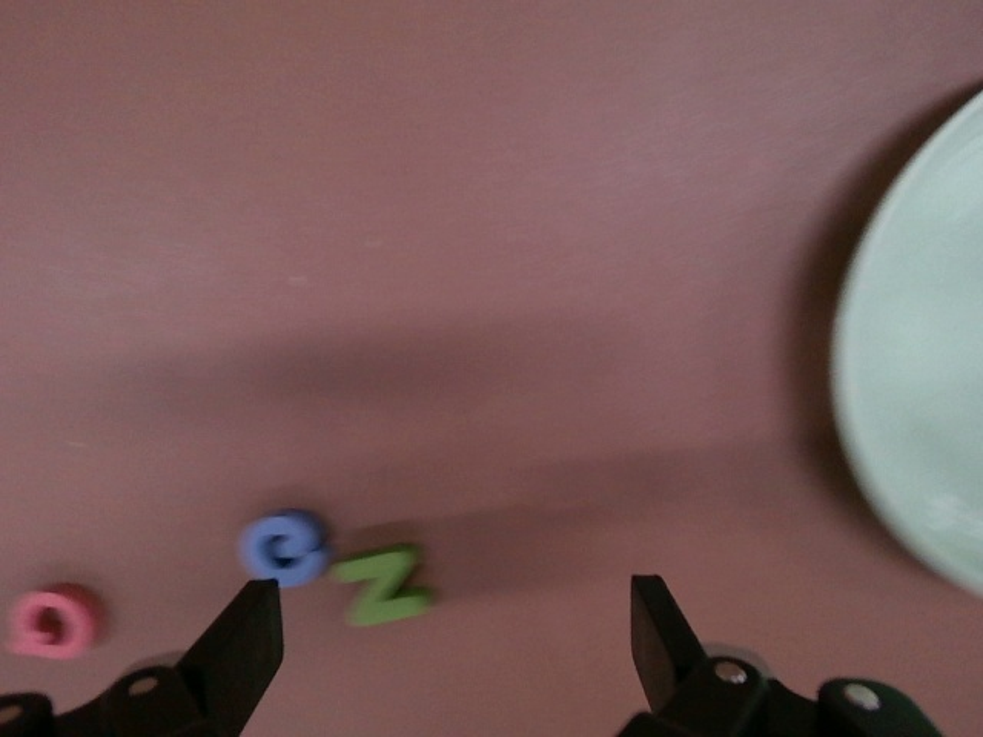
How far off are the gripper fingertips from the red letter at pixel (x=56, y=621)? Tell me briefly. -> 21.4 cm in a straight line.
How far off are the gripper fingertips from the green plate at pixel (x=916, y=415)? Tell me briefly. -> 18.3 cm in a straight line.
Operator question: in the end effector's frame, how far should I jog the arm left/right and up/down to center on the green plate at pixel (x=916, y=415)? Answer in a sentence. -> Move the gripper 16.9 cm to the right and 3.6 cm up.
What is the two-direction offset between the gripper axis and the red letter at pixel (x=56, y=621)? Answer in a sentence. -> To center the red letter at pixel (x=56, y=621) on the tool axis, the gripper moves 18.3 cm to the left and 6.2 cm down.
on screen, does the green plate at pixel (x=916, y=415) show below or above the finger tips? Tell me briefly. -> The green plate at pixel (x=916, y=415) appears above the finger tips in the photo.
